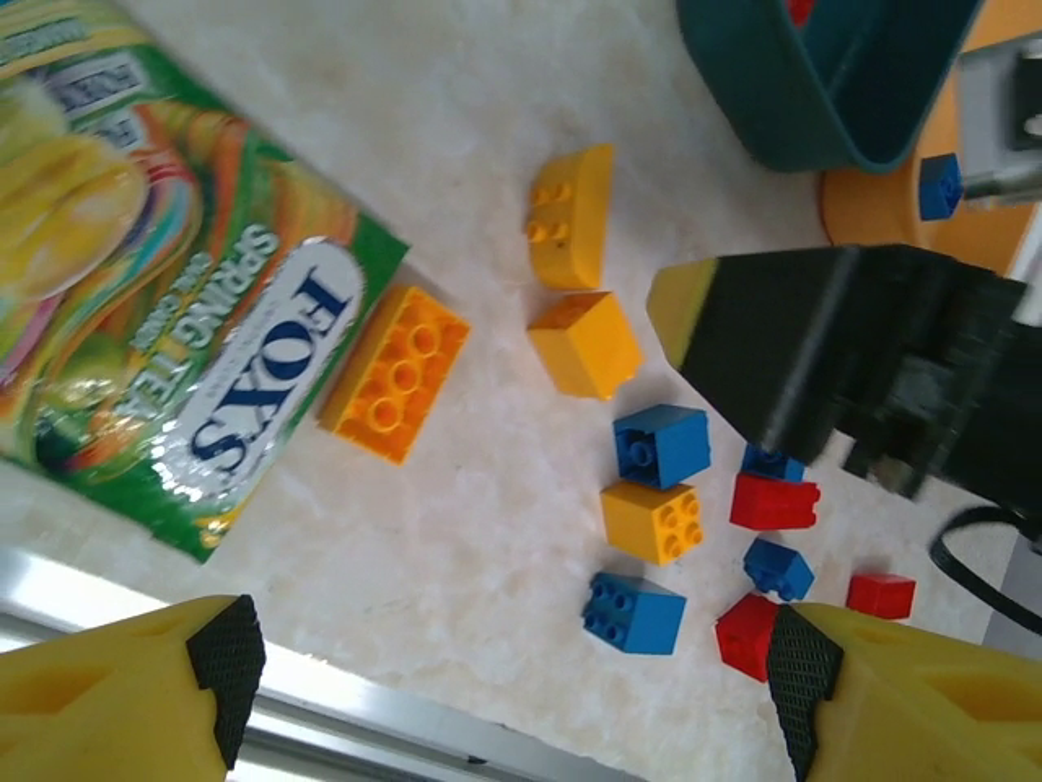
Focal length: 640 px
Is the blue brick at [775, 569] narrow enough to fit between fingers with a 0.058m opening? Yes or no?
Yes
Which horizontal direction should the blue brick at [775, 569] be moved so that it is in the centre of the image, not off to one side?
Left
Toward the blue brick at [775, 569], does the teal bin at [790, 118] need to move up or down in the image?
Down
